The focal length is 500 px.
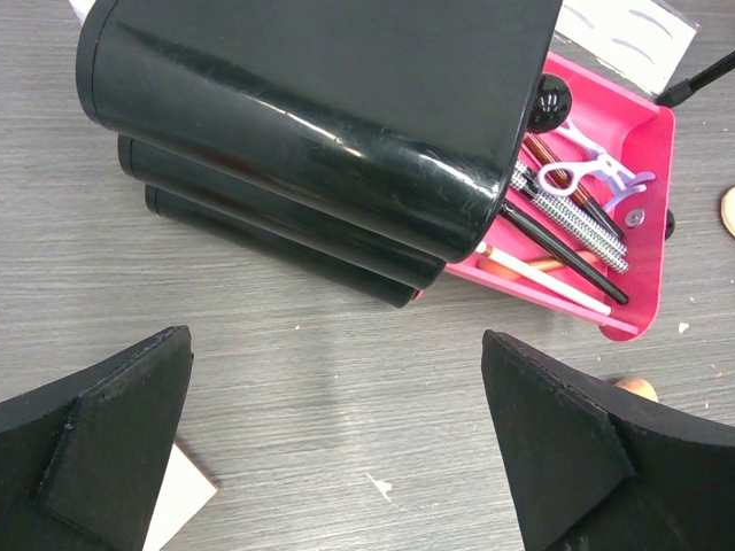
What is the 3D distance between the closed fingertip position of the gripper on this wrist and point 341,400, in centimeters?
22.0

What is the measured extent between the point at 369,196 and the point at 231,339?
190 millimetres

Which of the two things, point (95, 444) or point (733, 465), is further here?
point (95, 444)

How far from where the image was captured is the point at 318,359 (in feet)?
1.183

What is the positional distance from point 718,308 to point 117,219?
0.492 meters

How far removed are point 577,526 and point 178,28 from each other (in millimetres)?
214

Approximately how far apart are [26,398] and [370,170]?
0.150 metres

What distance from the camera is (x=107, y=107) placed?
20.4 cm

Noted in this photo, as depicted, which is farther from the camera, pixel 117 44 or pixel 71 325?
pixel 71 325

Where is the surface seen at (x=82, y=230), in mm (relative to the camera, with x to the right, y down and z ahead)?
(-210, -33, 354)

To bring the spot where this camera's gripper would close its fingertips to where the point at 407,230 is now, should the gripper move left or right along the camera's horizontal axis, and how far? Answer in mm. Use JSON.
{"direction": "right", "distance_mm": 27}

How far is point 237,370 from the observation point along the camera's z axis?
34.9cm

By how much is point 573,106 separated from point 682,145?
16.2 centimetres

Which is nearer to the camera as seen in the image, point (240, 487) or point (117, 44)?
point (117, 44)

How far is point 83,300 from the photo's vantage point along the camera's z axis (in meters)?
0.342

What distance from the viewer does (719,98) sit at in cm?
48.7

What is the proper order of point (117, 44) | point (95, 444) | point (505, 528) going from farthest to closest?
point (505, 528), point (117, 44), point (95, 444)

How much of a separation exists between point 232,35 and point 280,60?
0.073 feet

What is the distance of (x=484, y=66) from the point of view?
0.221 metres

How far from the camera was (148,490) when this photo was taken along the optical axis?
0.373ft

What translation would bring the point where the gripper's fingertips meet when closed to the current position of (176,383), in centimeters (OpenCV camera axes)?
(-4.2, 1.1, -1.6)

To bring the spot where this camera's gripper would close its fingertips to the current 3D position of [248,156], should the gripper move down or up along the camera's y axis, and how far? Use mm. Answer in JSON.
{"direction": "up", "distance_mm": 69}

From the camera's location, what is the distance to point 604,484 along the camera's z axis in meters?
0.082

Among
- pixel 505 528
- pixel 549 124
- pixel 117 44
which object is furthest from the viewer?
pixel 505 528

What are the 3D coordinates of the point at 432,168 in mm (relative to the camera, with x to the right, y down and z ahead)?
(26, -44, 206)

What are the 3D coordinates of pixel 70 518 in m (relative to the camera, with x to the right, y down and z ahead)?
(-0.050, 0.041, 0.081)

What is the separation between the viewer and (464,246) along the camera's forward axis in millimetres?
223
